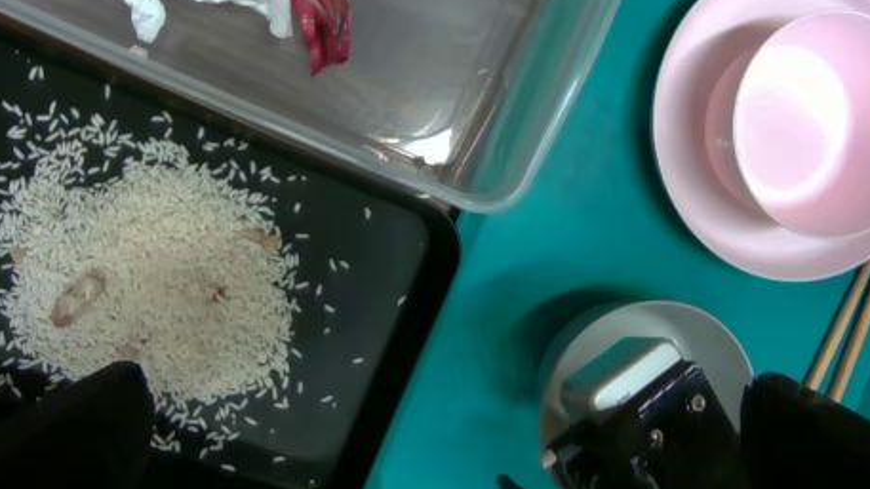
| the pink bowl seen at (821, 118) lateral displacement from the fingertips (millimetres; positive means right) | 221 |
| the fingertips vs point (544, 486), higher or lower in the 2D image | higher |
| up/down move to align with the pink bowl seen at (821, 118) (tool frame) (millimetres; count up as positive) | -57 |
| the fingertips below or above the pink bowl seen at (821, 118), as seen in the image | below |
